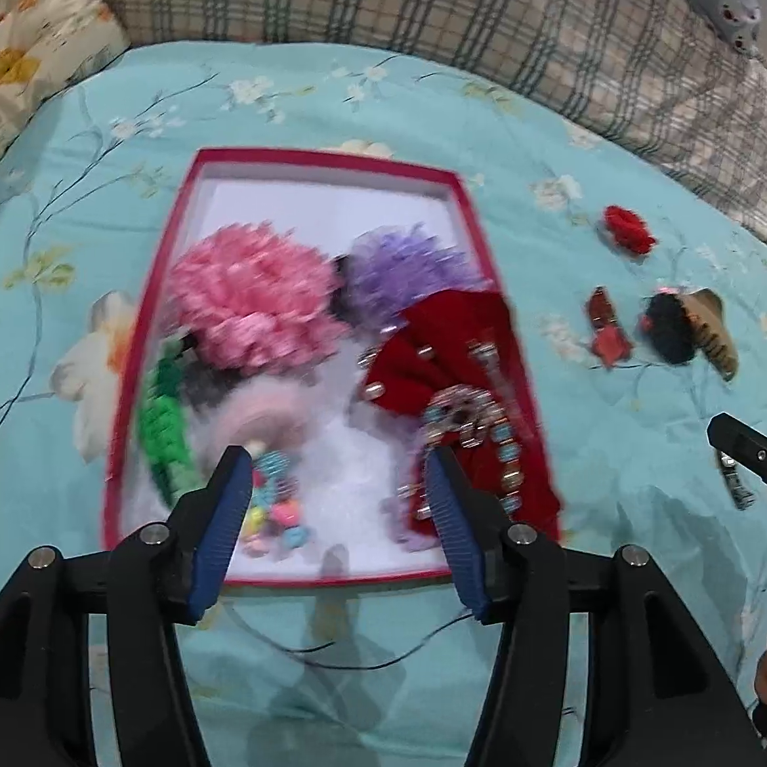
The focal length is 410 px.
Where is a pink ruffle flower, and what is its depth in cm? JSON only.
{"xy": [252, 292], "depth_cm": 19.0}
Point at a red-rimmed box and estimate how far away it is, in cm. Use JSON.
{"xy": [325, 198], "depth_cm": 30.0}
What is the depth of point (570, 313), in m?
0.29
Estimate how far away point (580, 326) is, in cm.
28.3
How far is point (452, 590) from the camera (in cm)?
16.6
